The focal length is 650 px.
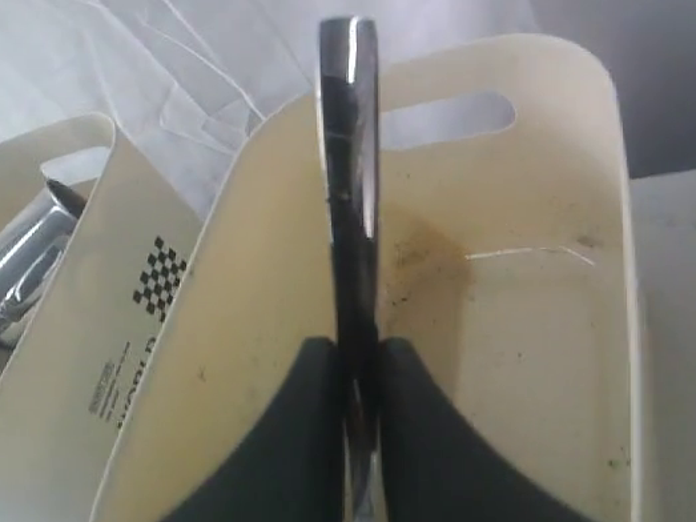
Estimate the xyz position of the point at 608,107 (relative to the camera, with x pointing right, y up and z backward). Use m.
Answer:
(0.090, 0.053, -0.226)

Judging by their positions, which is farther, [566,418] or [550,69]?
[566,418]

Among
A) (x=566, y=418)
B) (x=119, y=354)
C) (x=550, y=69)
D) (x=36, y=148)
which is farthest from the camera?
(x=36, y=148)

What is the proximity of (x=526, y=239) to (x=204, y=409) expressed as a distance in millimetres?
204

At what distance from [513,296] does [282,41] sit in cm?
22.3

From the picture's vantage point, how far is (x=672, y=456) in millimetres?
292

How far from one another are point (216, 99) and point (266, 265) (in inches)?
8.54

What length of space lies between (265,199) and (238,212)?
20 mm

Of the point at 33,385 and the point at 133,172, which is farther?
the point at 133,172

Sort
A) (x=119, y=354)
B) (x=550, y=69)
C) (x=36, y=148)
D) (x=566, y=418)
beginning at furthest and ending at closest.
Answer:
(x=36, y=148) → (x=119, y=354) → (x=566, y=418) → (x=550, y=69)

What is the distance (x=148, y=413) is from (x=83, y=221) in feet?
0.510

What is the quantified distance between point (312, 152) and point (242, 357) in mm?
109

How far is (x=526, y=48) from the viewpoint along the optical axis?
0.857 feet

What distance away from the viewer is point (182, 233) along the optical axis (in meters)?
0.454

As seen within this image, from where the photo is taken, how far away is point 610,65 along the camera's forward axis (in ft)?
1.259

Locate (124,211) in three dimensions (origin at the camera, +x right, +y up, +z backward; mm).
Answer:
(-137, 31, -401)

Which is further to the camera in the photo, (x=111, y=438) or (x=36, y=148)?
(x=36, y=148)

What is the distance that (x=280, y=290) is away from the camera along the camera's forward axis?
1.124ft

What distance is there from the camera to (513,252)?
38.8 cm

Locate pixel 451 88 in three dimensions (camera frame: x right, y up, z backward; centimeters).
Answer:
(4.6, 7.7, -28.8)

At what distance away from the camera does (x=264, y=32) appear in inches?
16.87

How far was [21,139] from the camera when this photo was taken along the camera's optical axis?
472 mm

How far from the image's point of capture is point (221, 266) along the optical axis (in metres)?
0.304
